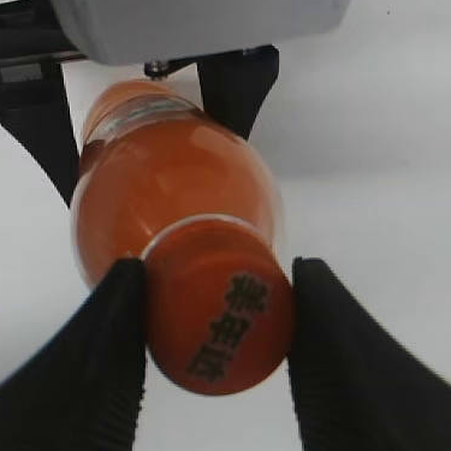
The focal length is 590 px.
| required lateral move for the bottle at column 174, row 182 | left |
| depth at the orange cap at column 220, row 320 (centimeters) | 10.5 |
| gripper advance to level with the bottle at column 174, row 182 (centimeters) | 2.8 |
